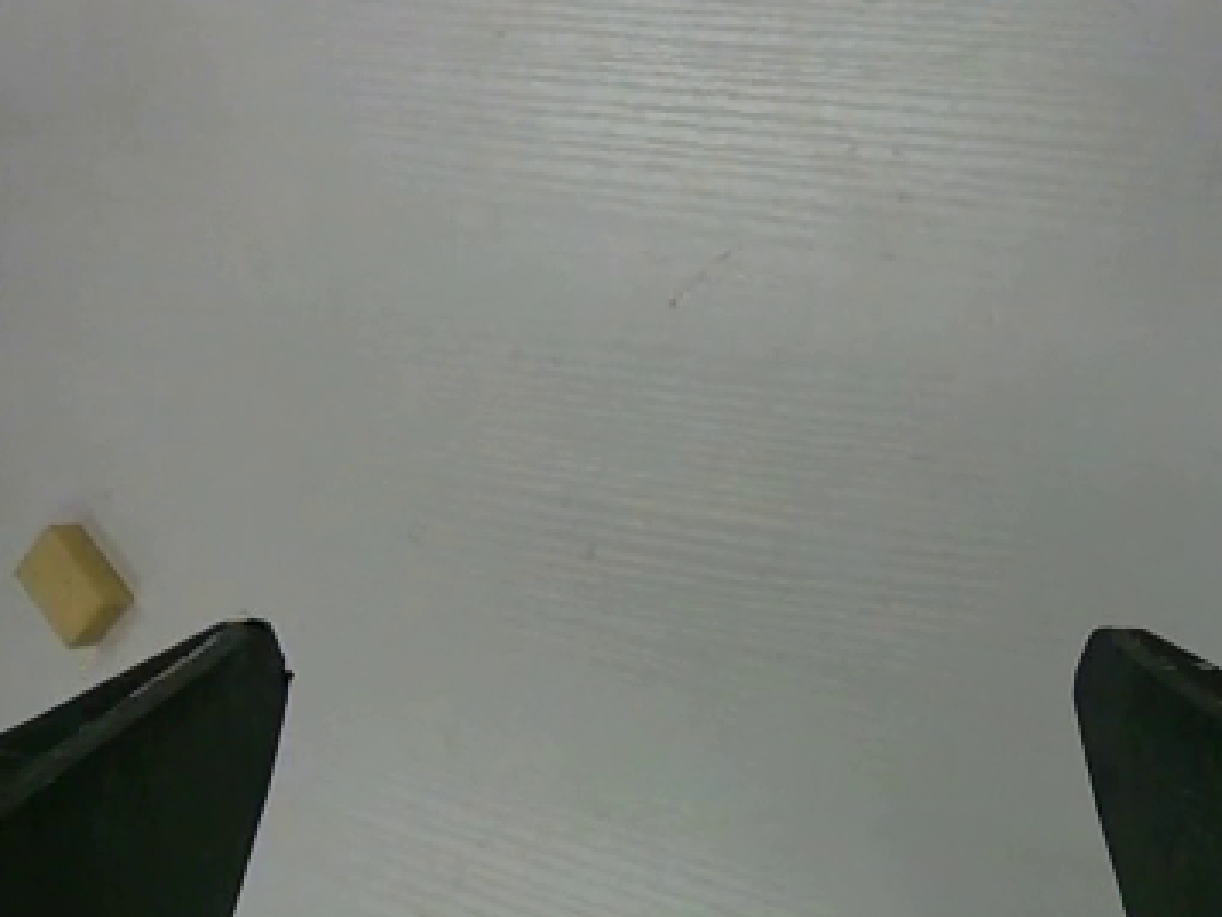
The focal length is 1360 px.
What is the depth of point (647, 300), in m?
0.350
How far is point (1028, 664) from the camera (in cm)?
31.4
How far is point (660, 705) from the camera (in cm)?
34.8
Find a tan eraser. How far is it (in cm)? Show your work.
Pixel: (70, 575)
Endpoints: (38, 536), (107, 630)
Apparent size = √((107 − 38)² + (630 − 536)²) = 117 px
Real size ≈ 3.7 cm
Depth = focal length × real size ÷ apparent size = 1360 × 3.7 ÷ 117 = 43.0 cm
